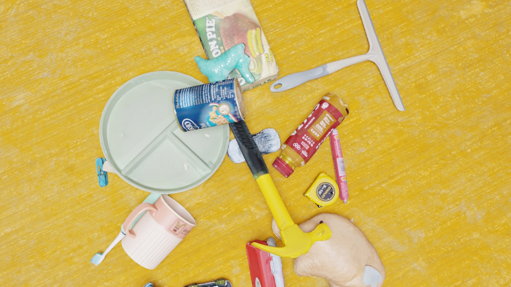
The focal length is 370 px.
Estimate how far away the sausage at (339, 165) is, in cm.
70.8
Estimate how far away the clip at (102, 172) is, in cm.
68.2
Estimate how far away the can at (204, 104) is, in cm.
62.8
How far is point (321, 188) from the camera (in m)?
0.681
